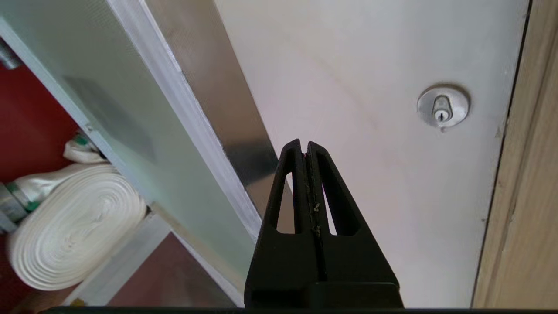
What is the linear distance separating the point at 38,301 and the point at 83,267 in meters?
0.112

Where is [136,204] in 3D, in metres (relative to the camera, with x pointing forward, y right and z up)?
(0.654, -0.334, -0.110)

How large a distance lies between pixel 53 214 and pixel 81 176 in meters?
0.084

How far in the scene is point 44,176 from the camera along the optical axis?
1.765 ft

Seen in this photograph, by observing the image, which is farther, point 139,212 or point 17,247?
point 139,212

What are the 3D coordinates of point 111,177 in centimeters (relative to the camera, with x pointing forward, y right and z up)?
(60.6, -36.4, -4.4)

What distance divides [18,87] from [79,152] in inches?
6.61

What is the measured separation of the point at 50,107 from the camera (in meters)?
0.602

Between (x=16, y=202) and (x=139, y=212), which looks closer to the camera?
(x=16, y=202)

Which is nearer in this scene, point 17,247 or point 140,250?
point 17,247

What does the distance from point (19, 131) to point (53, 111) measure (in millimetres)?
71

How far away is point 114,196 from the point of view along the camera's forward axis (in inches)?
24.31

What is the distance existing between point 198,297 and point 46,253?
1.387ft

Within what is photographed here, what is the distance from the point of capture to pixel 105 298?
0.615 metres

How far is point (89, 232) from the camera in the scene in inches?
23.26

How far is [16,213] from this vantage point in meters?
0.508

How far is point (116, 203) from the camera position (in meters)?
0.623

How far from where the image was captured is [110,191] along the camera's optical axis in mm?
610

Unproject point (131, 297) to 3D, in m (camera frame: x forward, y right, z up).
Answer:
(0.660, -0.350, -0.332)

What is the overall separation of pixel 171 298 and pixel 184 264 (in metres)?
0.090

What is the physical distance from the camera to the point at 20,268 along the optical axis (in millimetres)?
507
